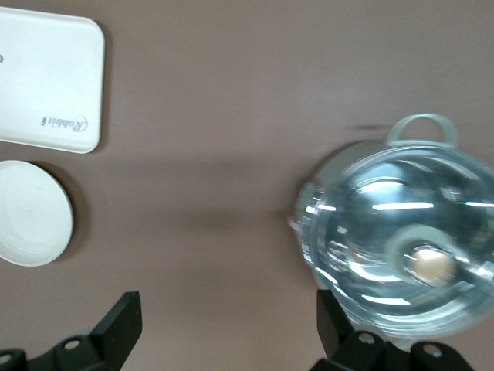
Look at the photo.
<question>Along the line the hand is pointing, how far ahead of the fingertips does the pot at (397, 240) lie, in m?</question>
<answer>0.16</answer>
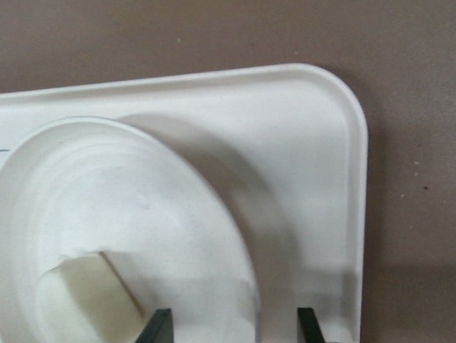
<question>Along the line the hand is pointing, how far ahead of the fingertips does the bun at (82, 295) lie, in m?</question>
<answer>0.03</answer>
